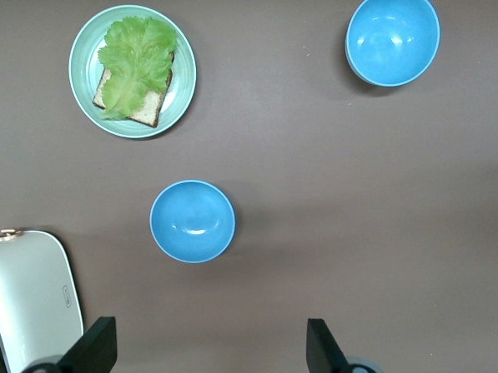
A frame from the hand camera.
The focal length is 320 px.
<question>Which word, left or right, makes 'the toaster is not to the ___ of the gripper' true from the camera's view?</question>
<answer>right</answer>
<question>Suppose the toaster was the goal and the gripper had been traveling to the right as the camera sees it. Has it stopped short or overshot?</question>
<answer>overshot</answer>
